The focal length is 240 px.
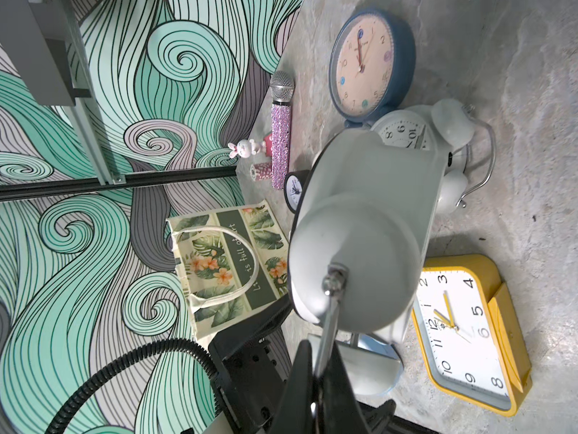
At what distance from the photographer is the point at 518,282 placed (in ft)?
0.751

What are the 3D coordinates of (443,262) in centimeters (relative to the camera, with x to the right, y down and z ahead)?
(18.3, 4.9, 27.0)

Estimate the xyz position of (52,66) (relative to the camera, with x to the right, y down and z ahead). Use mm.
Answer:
(-279, -167, 317)

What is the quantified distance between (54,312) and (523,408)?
3.196 feet

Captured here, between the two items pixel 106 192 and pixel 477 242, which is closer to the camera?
pixel 477 242

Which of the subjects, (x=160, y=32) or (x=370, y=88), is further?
(x=160, y=32)

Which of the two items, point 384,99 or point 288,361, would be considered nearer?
point 384,99

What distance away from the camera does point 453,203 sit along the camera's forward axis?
24.2 cm

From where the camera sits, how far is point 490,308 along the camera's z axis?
224mm

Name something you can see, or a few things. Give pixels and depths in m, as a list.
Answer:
- clock (460, 333): 0.270 m

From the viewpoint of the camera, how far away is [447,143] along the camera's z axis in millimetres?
241

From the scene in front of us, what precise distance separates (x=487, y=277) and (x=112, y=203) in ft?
3.163

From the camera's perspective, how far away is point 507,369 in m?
0.225

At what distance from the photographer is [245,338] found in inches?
8.40

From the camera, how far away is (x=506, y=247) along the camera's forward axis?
0.766ft

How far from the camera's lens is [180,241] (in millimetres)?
604

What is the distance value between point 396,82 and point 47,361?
0.955 m

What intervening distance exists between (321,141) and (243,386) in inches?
15.45
